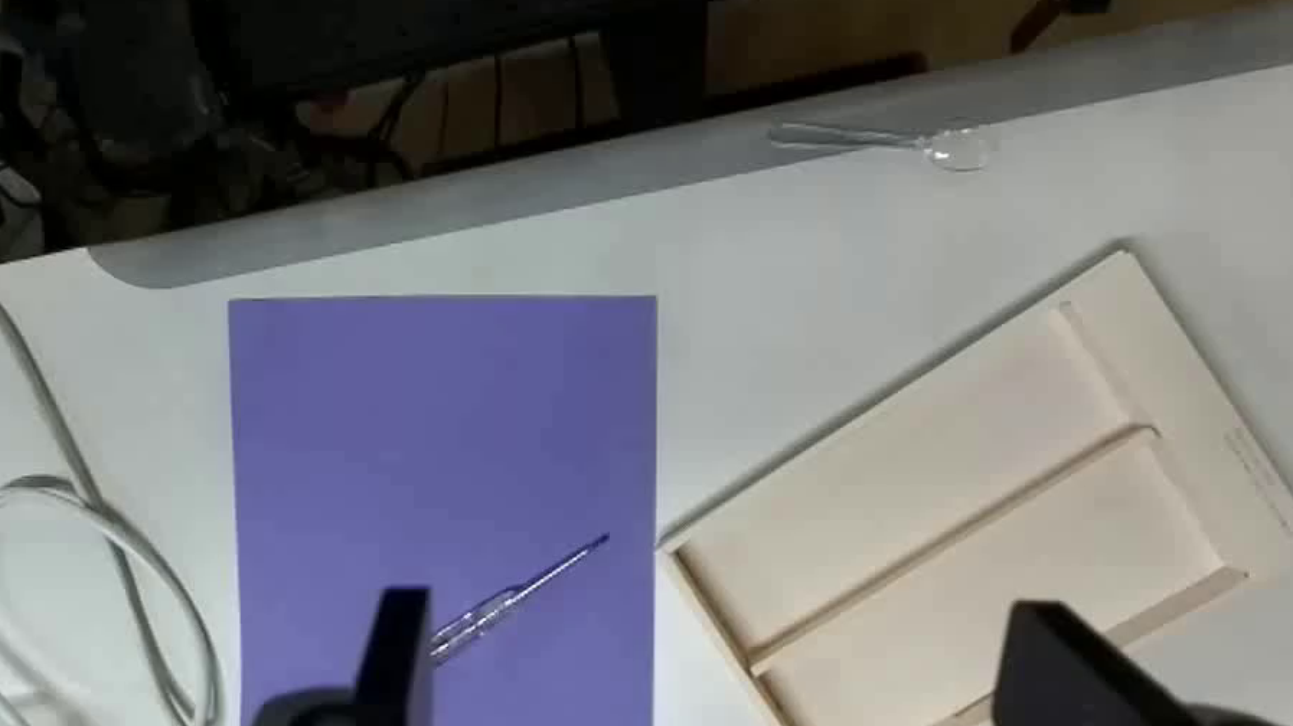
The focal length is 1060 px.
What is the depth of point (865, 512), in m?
0.60
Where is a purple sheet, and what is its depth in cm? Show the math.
Location: (443, 412)
Opposite edges: (240, 567), (652, 567)
Size in the image = 652 - 240 = 412 px
Actual size ≈ 25.6 cm
Depth = focal length · actual size / size in the image = 1060 · 25.6 / 412 = 65.9 cm
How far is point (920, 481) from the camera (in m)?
0.59
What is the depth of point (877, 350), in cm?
58.7
